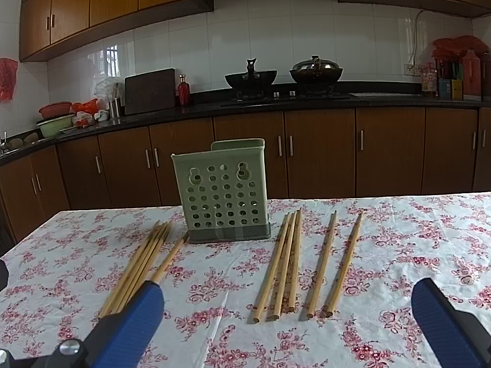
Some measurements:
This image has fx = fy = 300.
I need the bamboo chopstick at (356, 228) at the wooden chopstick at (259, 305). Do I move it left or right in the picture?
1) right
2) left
2
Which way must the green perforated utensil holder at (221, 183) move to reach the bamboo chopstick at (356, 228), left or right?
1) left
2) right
2
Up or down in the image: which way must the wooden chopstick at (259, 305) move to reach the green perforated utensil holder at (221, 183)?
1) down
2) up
2
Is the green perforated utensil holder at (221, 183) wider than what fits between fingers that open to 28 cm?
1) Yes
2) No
2
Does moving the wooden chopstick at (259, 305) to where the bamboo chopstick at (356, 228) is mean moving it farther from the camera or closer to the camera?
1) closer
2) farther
2
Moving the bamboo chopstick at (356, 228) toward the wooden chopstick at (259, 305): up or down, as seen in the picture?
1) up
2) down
2
